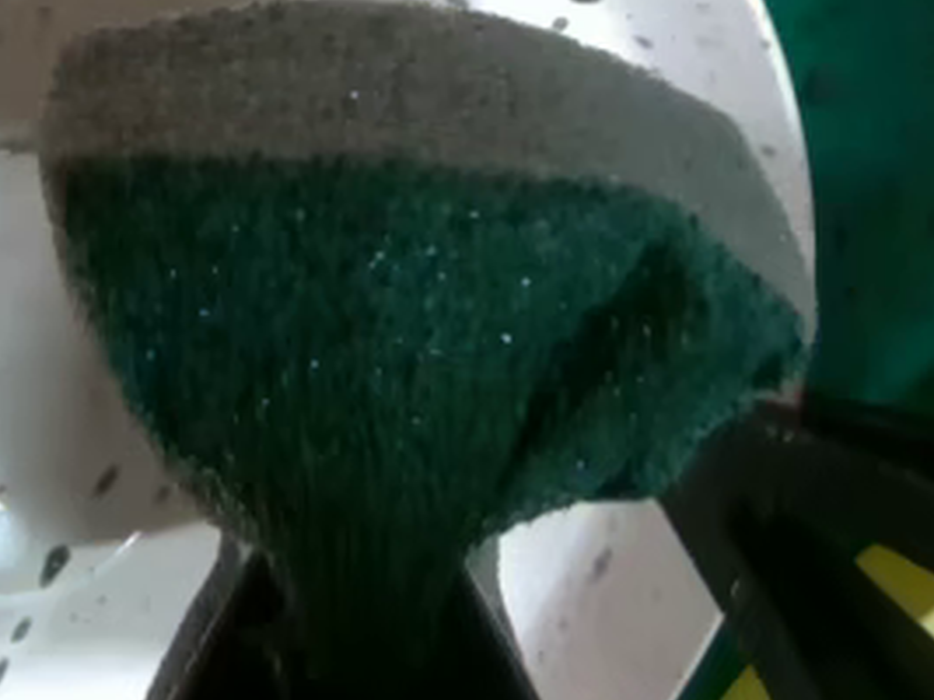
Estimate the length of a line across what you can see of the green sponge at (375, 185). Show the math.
Real size ≈ 4.1 cm
Opposite edges: (256, 9), (588, 498)
Size in pixels = √((588 − 256)² + (498 − 9)²) = 591 px
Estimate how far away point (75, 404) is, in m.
0.13
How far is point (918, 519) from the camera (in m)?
0.13
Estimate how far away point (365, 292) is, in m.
0.07
